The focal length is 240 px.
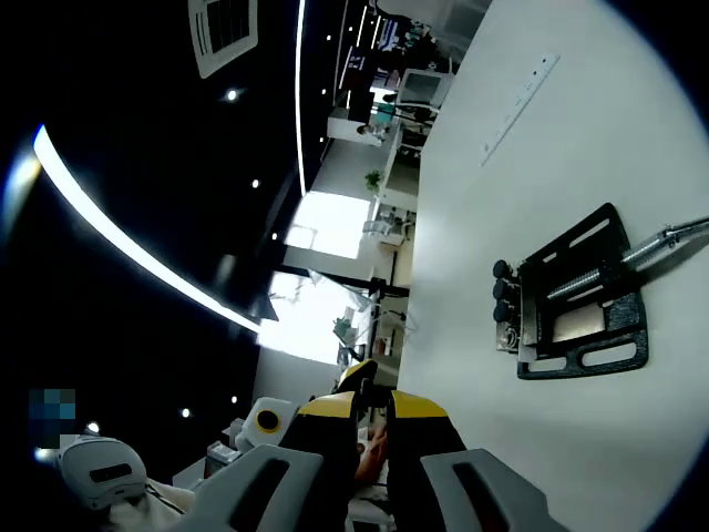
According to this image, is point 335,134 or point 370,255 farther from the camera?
point 370,255

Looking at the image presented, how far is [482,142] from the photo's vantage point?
0.384 meters

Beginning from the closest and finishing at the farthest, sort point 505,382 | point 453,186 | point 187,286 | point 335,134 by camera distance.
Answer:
point 505,382 → point 453,186 → point 187,286 → point 335,134

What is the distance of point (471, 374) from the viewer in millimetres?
304

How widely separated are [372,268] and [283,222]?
1.921m

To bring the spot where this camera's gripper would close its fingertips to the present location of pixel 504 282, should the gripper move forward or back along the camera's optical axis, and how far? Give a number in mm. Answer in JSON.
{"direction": "forward", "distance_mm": 61}

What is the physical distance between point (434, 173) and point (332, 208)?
411.7cm

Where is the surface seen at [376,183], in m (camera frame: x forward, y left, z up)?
(3.464, -0.160, 1.531)

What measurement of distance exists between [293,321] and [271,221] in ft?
5.944

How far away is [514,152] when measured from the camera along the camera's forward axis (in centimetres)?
27.2

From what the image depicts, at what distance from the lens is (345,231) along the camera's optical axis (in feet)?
14.885

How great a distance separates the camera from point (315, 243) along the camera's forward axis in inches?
176.78

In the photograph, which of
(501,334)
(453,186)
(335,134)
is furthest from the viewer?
(335,134)

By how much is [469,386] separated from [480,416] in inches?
2.26

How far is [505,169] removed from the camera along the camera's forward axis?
0.299 meters

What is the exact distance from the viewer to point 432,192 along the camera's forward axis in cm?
72.2

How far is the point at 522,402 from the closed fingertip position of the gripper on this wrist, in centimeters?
18.4

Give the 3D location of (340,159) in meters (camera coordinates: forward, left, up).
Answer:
(4.776, 0.568, 2.751)

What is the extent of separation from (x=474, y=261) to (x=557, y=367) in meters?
0.251

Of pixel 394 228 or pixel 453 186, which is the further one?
pixel 394 228

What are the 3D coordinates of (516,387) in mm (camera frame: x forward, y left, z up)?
(202, -167, -117)

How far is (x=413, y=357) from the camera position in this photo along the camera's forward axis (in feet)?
1.910

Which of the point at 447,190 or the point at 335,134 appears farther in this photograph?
the point at 335,134

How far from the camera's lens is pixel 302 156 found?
3.609 metres

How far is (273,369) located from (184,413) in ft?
6.444

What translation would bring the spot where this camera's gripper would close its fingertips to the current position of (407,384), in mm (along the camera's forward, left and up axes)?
(453, -106, -212)

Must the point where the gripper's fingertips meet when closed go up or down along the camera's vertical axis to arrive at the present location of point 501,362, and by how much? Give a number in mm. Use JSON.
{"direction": "down", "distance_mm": 39}
